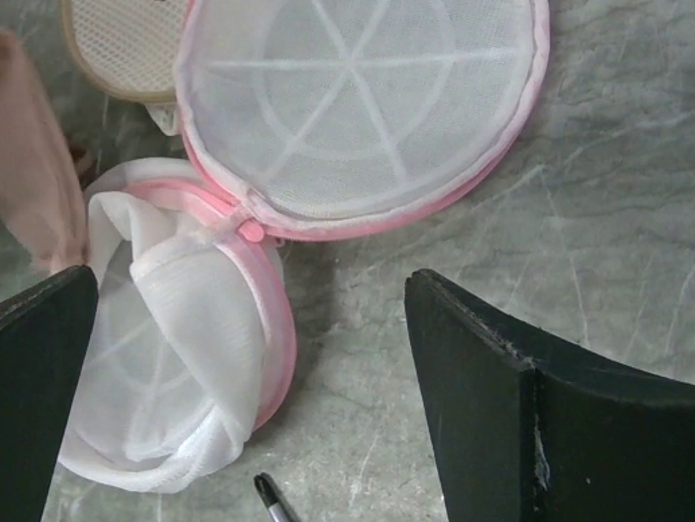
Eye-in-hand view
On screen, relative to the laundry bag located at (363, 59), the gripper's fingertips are lower.
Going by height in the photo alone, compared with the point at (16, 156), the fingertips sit lower.
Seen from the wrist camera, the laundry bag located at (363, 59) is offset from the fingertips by 46 mm right.
